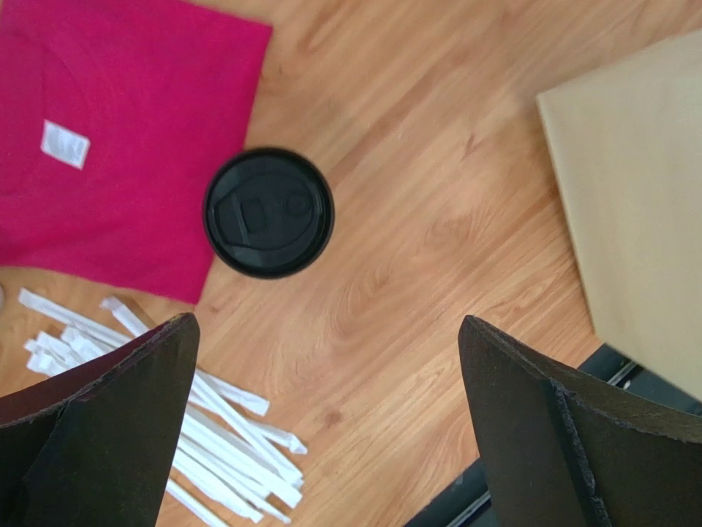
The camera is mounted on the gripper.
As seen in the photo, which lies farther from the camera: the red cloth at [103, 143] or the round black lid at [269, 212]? the red cloth
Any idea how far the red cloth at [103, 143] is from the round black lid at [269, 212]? 7.2in
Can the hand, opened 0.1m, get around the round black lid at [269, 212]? yes
